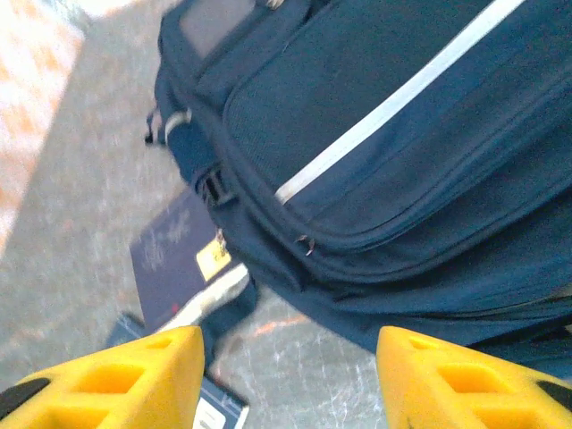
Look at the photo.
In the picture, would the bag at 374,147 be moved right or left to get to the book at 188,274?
left
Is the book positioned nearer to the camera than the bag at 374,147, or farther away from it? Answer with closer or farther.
farther
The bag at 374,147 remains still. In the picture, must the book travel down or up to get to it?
up
